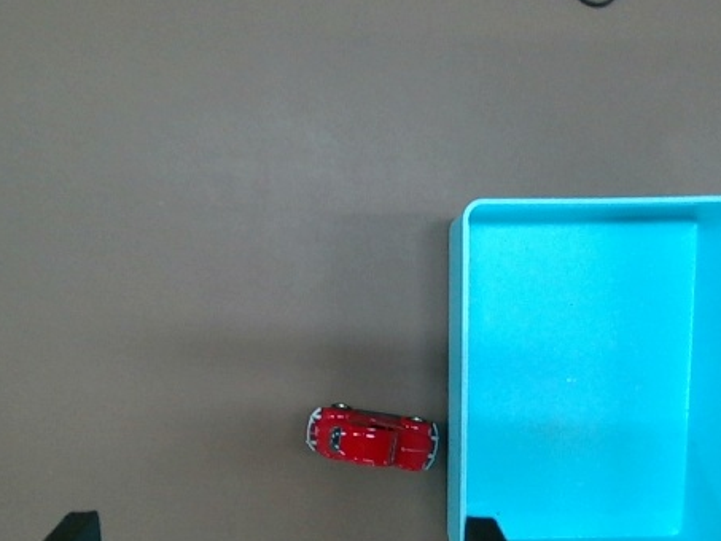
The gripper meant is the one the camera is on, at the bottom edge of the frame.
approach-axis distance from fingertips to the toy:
35.4 centimetres.
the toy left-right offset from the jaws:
Right: 5.1 centimetres.
